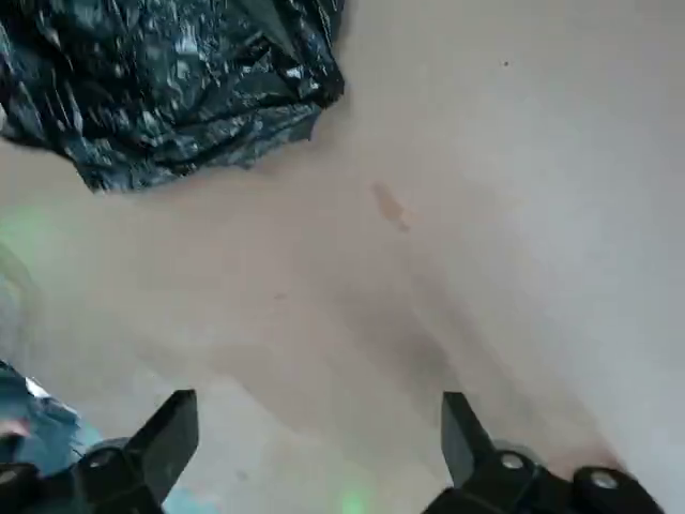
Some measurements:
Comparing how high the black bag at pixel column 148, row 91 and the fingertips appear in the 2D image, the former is higher.
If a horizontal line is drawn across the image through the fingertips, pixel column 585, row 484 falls below it.
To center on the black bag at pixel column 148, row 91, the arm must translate left.
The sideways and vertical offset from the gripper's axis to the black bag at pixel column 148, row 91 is 21.5 centimeters left and 20.1 centimeters up.
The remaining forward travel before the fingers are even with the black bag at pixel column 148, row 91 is 32.5 centimeters.
